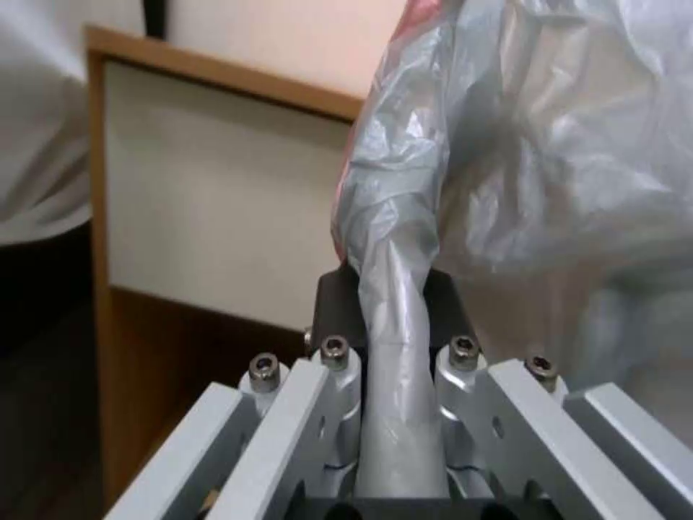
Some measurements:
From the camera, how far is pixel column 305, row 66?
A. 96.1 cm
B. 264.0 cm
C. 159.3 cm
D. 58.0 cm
D
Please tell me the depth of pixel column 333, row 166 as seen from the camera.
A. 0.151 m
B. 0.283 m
B
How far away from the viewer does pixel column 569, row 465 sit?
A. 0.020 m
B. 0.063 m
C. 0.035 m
B
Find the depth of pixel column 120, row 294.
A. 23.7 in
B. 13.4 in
B
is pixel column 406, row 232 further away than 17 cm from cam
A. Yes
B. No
B
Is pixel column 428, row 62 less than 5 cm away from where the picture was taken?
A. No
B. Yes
A
